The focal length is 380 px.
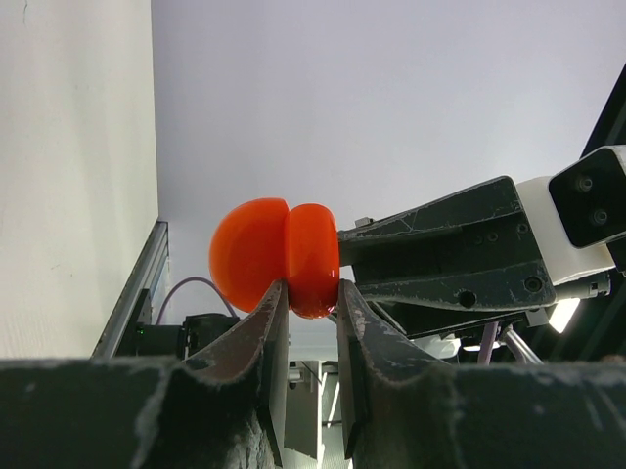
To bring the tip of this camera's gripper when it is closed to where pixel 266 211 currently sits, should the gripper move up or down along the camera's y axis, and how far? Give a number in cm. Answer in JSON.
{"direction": "up", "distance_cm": 2.8}

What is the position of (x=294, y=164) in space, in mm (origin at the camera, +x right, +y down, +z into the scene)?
(-47, -137, 756)

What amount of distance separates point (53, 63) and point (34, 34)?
1.09 inches

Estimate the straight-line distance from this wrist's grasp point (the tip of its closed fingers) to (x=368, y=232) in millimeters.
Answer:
45

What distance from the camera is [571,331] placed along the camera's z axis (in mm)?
2408

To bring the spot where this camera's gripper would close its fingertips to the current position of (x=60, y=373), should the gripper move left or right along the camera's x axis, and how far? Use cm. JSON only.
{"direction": "left", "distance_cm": 2.0}

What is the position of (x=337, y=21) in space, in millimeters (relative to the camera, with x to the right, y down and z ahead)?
(33, -365, 648)

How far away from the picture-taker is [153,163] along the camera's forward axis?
0.633 meters

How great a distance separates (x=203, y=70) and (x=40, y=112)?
436 mm

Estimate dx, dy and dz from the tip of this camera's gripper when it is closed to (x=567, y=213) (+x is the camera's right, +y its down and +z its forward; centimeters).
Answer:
(13.4, -3.0, 5.0)

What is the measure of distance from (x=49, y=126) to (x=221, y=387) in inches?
12.23

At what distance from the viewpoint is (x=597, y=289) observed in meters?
0.245

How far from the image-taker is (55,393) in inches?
1.26

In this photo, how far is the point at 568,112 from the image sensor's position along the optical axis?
0.797m

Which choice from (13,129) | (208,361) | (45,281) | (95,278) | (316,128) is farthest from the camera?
(316,128)

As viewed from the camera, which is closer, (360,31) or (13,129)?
(13,129)

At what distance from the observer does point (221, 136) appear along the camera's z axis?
2.323 feet

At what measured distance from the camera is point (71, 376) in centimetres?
3.3

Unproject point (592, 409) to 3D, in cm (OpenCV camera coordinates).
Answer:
(2.3, 1.5, 3.2)

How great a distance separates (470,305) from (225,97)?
24.29 inches

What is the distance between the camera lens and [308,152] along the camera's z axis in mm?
749

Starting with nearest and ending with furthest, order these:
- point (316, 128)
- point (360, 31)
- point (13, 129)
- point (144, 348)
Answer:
point (13, 129), point (144, 348), point (360, 31), point (316, 128)

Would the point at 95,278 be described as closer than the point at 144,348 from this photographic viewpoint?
Yes

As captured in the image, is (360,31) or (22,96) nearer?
(22,96)

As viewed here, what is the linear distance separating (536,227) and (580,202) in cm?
2.3

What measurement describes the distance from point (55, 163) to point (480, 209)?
11.83 inches

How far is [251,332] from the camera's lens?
0.091m
